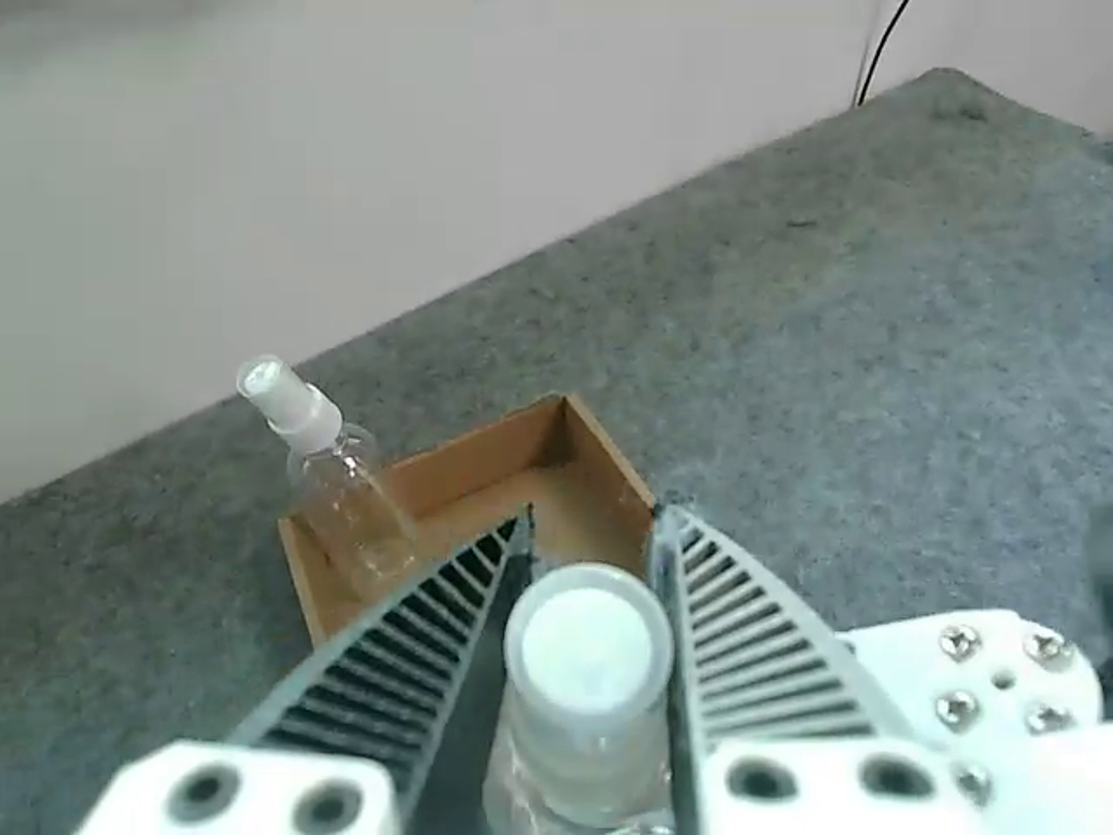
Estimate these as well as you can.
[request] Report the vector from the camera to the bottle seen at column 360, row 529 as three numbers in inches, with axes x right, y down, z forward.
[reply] (-3.3, 2.0, 13.6)
